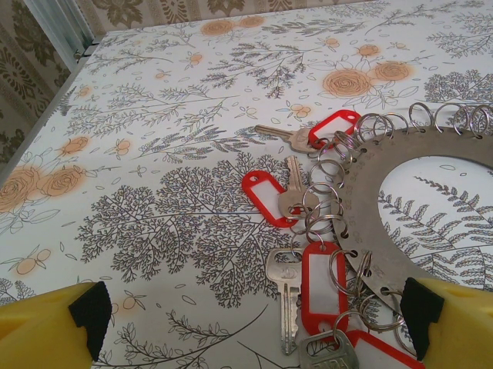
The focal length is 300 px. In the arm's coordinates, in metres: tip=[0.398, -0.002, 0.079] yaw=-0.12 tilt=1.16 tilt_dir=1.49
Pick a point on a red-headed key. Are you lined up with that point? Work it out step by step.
Red-headed key: pixel (343, 119)
Spot straight below the gripper: (270, 343)
Error right in the image ≈ 0.064 m
Error up in the image ≈ 0.151 m
Image right, in the arm's axes = (cos(yaw), sin(yaw)) = (cos(-0.12), sin(-0.12)) = (0.993, -0.120)
Image up, in the arm's axes = (-sin(yaw), cos(yaw)) = (0.120, 0.993)
Move = error right × image right + error up × image up = 0.064 × (0.993, -0.120) + 0.151 × (0.120, 0.993) = (0.082, 0.142) m
Target = tip + move = (0.398, -0.002) + (0.082, 0.142) = (0.480, 0.140) m
Length of the move = √(0.082² + 0.142²) = 0.164 m
Lined up (within 0.02 m)? 0.164 ≥ 0.02, so no
